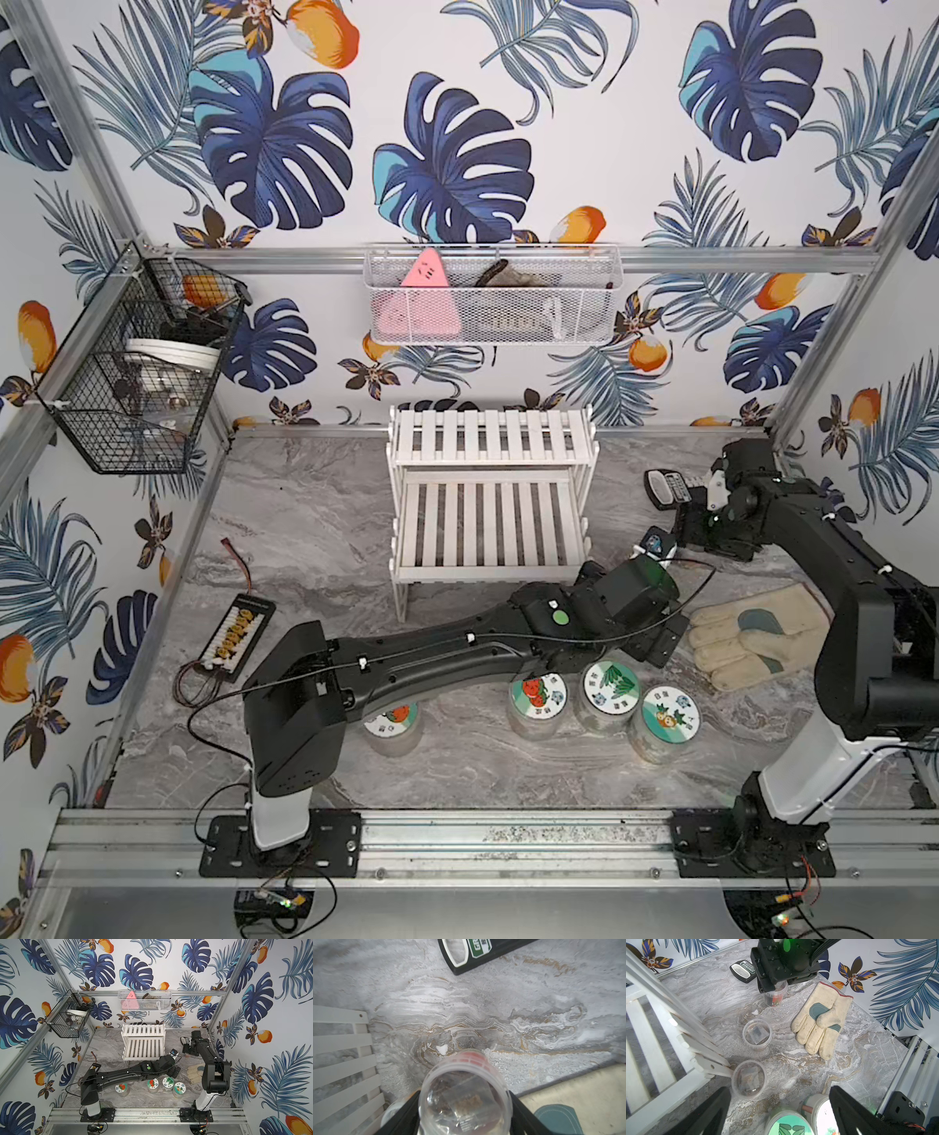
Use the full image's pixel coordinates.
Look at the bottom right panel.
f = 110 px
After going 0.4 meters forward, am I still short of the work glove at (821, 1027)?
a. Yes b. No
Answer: b
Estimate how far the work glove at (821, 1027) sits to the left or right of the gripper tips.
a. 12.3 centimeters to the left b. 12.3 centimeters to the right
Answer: b
